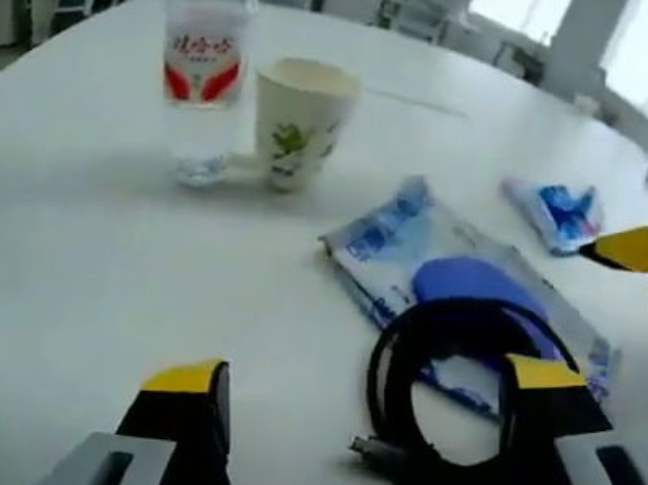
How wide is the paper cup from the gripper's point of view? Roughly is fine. Around 6 cm across.
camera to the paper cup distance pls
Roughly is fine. 19 cm, roughly.
